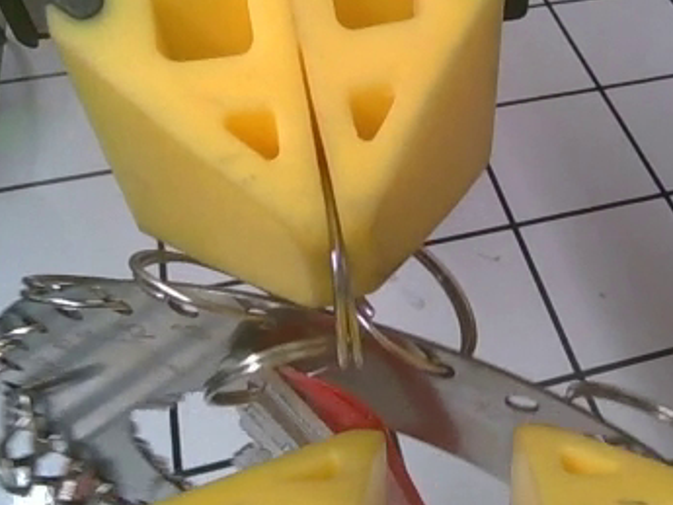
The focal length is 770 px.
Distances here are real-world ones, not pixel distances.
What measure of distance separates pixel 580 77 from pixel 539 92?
1.40 inches

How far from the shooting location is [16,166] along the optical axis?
19.47 inches

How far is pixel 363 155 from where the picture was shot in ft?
0.26

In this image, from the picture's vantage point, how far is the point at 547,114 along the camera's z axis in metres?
0.50

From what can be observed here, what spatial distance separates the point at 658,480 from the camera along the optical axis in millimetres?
73

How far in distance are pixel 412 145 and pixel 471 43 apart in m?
0.01

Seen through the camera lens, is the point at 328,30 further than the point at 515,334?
No

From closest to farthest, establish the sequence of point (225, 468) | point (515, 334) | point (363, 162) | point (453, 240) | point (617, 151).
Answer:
1. point (363, 162)
2. point (225, 468)
3. point (515, 334)
4. point (453, 240)
5. point (617, 151)

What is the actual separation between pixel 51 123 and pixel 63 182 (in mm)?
54

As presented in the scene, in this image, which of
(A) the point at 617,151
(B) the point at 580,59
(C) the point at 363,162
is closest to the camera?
(C) the point at 363,162

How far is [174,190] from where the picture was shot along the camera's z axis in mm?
88

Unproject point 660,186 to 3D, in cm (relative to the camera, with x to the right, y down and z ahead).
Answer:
(20.2, -4.1, 45.8)

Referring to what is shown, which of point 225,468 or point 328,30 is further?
point 225,468

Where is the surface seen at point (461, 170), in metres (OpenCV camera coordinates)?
(0.015, -0.010, 0.093)

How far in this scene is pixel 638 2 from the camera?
568 mm

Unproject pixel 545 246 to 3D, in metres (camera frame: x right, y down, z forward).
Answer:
(0.121, -0.003, 0.436)

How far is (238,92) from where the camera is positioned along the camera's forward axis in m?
0.08

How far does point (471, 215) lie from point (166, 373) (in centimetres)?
34.3

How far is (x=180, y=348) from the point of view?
0.13 meters

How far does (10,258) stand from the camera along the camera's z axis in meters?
0.45

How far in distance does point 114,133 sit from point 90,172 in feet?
1.38

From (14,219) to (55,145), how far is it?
0.195 ft

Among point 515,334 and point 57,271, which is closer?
point 515,334
